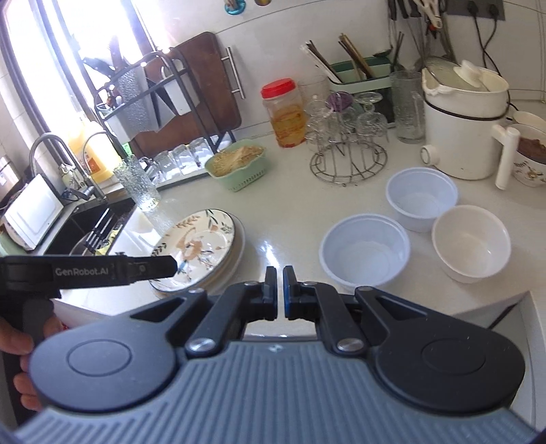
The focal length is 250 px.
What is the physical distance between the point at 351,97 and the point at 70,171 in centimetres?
139.3

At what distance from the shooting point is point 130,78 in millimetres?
495

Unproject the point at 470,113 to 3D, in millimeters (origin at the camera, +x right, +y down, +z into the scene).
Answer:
(304, -150, 287)

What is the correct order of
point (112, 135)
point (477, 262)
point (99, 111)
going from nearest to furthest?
1. point (477, 262)
2. point (99, 111)
3. point (112, 135)

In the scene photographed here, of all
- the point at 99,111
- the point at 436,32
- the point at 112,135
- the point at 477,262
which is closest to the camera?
the point at 477,262

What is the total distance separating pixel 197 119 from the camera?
0.56 meters

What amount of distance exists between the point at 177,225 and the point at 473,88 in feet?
1.99

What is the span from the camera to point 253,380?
0.04m

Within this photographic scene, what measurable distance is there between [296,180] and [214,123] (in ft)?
0.98

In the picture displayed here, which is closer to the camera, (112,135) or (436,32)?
(436,32)

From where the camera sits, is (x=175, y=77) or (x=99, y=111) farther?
(x=99, y=111)

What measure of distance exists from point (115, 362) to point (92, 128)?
1.16 m

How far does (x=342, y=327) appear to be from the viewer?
6.2cm

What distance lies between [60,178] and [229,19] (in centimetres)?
128.9

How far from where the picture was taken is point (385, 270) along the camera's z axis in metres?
0.32

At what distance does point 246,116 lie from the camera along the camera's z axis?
72.3 cm

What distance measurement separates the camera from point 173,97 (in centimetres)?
53.9

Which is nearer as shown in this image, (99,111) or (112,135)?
(99,111)

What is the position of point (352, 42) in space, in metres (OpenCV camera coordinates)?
(0.198, -0.433, 0.529)

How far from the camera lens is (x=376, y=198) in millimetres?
422

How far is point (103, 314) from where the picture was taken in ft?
1.37

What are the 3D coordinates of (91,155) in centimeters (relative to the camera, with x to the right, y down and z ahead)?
(-79.6, -23.0, 85.9)

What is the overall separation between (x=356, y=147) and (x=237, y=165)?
27.6 cm
